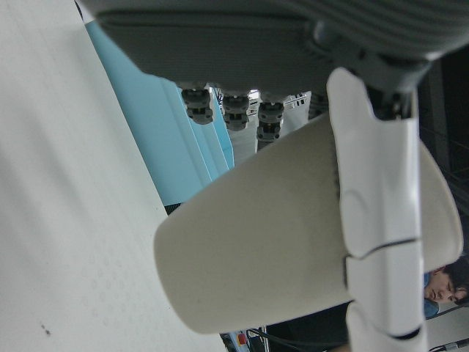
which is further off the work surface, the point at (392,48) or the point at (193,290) The point at (392,48)
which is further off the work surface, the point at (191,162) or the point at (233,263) The point at (233,263)
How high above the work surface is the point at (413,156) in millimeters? 216 millimeters
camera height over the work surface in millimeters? 186 millimeters
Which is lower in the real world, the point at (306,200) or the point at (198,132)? The point at (198,132)
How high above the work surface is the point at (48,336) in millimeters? 0 millimeters
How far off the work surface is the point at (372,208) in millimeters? 205 millimeters
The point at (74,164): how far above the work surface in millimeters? 0 millimeters
